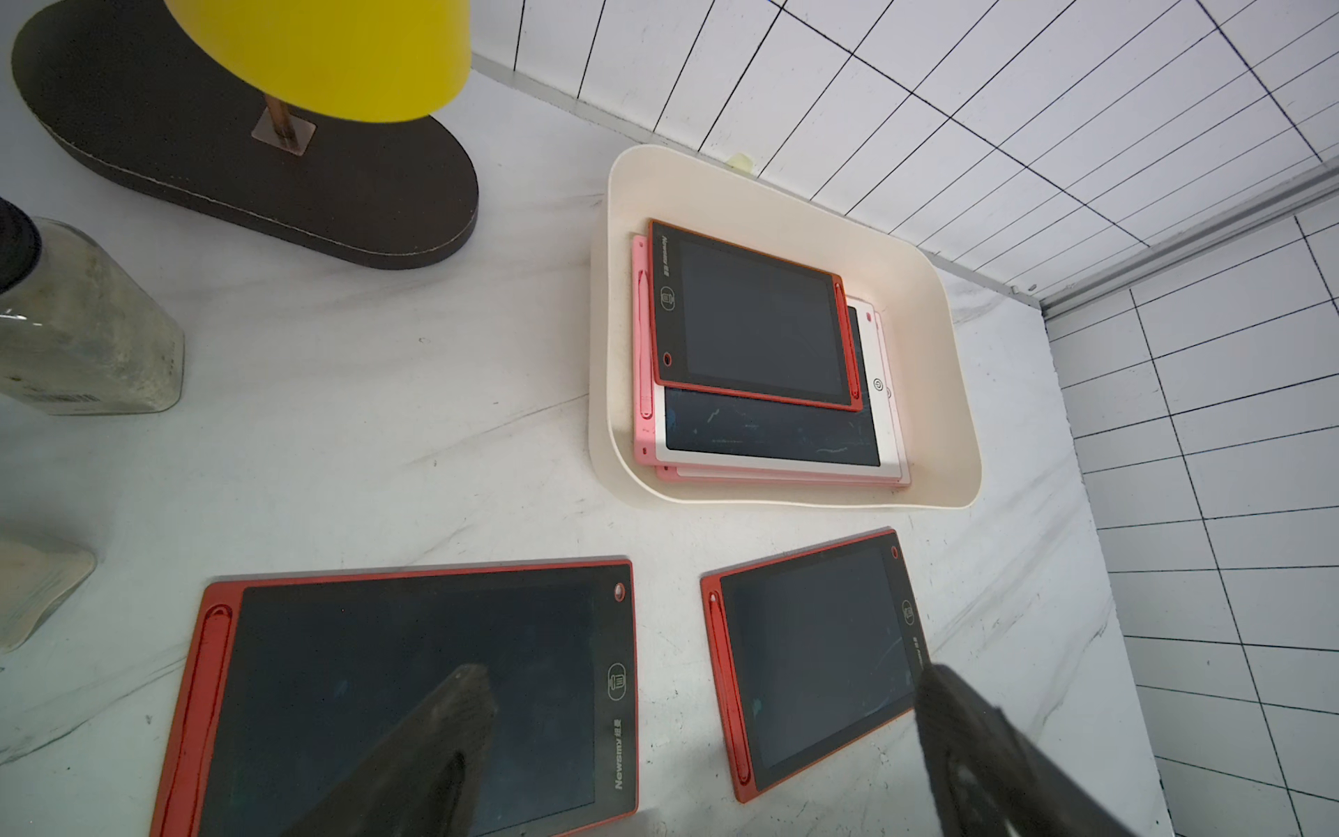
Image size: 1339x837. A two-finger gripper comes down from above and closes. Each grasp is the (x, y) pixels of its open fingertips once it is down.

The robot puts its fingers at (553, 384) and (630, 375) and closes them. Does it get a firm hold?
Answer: Yes

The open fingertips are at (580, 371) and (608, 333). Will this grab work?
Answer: No

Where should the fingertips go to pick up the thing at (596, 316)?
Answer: [[573, 359], [615, 356]]

